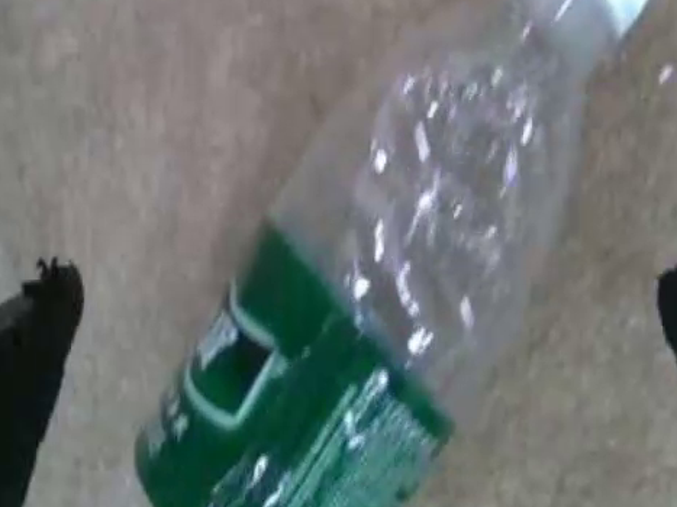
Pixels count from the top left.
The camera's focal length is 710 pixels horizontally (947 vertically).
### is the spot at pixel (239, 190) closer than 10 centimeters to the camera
no

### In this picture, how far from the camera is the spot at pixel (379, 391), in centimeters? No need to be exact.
Approximately 15 centimeters.

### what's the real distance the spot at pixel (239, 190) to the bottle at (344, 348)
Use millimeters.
approx 69 millimeters

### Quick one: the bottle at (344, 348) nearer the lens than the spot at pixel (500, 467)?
yes

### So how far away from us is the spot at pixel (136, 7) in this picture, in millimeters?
Approximately 205 millimeters.

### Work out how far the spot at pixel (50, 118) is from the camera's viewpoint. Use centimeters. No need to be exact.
Estimated at 21 centimeters.

